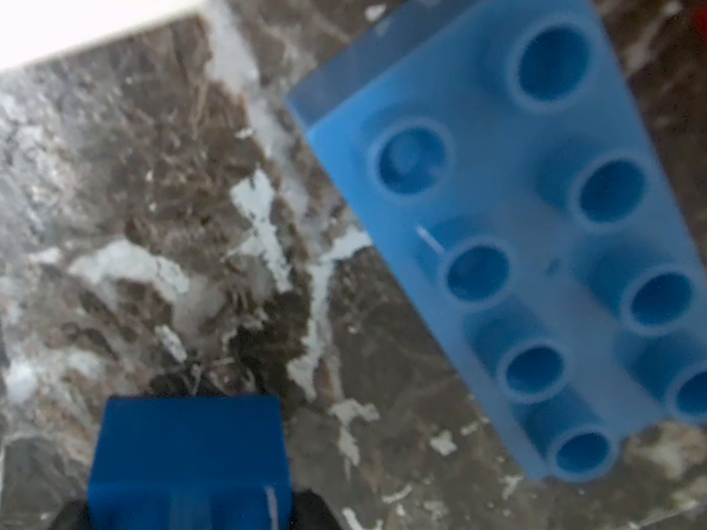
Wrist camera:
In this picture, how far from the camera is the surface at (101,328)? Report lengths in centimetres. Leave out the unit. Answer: 8.9
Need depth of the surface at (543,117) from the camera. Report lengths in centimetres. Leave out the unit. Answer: 6.9
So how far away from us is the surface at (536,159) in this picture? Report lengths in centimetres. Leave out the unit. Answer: 7.1
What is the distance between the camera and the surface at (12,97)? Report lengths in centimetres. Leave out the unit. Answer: 6.9
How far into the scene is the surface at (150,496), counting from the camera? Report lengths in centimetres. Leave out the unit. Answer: 8.1
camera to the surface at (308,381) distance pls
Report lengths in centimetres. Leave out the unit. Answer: 10.4
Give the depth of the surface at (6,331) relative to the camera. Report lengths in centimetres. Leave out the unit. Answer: 8.5
